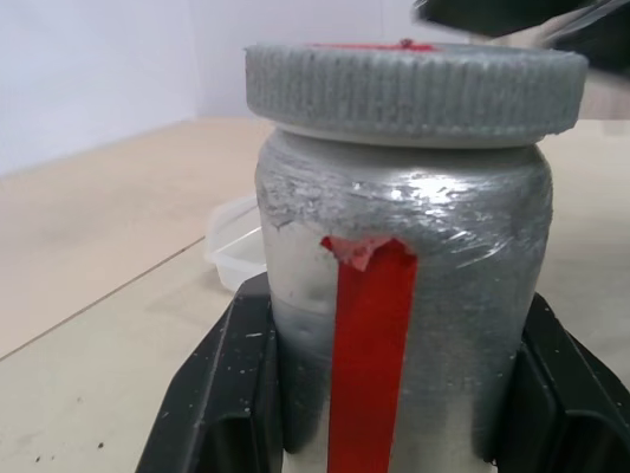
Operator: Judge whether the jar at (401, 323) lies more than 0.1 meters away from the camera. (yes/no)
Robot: no
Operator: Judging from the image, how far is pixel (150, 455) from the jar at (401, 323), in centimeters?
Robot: 3.5 centimeters
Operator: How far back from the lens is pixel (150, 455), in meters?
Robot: 0.057 meters
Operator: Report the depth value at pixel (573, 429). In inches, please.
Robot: 2.3 inches
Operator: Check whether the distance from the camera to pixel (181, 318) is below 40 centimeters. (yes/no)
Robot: yes
